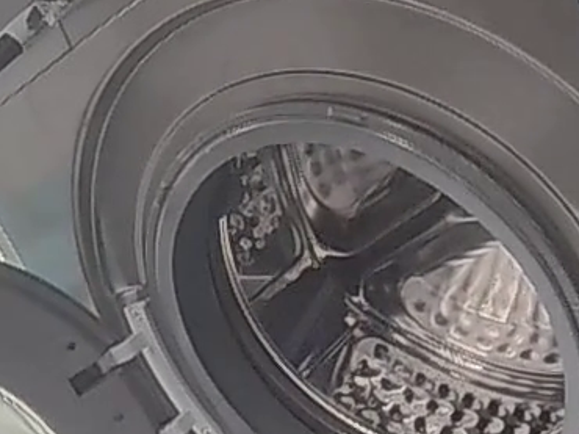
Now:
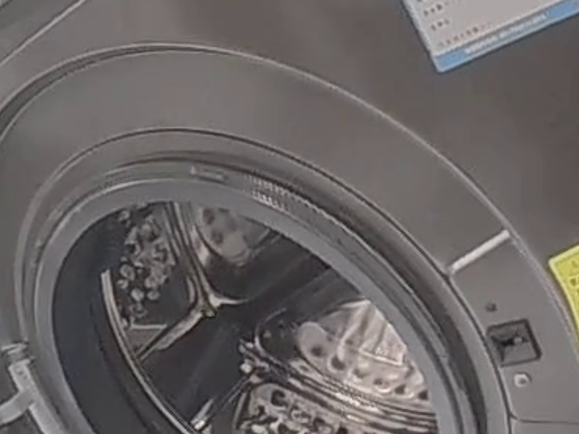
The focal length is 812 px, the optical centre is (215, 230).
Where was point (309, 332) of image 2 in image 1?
[413, 287]
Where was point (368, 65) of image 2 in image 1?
[511, 8]
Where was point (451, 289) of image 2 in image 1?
out of view
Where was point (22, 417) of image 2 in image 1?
[135, 359]
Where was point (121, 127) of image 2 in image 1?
[255, 68]
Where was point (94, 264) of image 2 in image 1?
[214, 207]
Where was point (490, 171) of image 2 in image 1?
out of view
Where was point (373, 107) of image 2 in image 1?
[518, 50]
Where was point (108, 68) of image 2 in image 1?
[245, 8]
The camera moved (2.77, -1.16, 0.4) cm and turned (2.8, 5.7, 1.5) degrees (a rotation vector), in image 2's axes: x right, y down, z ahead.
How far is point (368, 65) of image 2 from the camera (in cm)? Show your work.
In image 1: (511, 8)
Lens distortion: too large to triangulate
Depth ≈ 35.2 cm
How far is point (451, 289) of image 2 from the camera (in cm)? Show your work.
In image 1: out of view, so can't triangulate
Depth ≈ 39.1 cm
